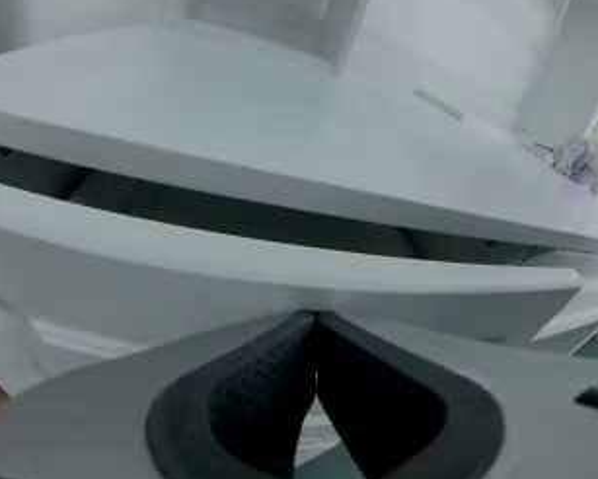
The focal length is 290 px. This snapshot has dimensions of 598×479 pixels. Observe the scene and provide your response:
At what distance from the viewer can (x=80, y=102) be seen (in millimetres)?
102

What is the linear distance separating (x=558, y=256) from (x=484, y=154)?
147mm

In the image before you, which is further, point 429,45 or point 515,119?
point 515,119

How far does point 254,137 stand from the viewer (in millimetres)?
129

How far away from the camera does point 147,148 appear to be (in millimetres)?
96

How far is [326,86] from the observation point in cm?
29.4

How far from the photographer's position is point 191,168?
10.3cm

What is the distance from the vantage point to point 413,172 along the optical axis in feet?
0.52

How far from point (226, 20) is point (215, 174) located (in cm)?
60.3

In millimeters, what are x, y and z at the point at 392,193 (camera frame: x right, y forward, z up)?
(42, 128, 20)

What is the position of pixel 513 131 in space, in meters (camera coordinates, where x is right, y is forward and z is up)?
(0.699, 0.776, 0.321)

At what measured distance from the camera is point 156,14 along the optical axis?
318 millimetres

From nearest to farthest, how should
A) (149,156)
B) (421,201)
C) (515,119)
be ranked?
1. (149,156)
2. (421,201)
3. (515,119)

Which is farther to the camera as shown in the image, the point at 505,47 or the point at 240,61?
the point at 505,47

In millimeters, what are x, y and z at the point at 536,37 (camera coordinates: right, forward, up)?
(716, 585, 559)

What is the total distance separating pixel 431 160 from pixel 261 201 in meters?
0.14

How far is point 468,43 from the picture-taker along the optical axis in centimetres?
59.1

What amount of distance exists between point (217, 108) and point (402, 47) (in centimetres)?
66.0

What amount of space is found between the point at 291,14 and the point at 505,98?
2.266 feet

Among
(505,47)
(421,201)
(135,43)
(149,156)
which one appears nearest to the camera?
(149,156)

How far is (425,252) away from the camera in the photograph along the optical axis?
320mm

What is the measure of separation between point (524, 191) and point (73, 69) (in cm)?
35.2

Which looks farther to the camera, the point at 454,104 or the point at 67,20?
the point at 454,104
